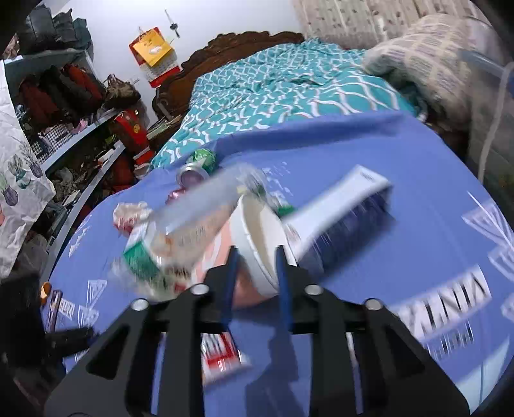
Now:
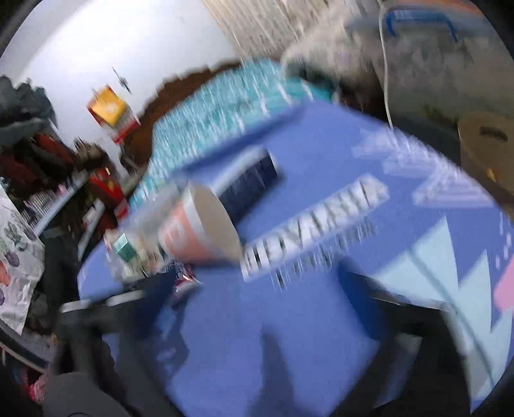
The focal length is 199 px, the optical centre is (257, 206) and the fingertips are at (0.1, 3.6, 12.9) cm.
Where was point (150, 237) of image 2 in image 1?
[184, 247]
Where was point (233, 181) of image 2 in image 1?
[346, 213]
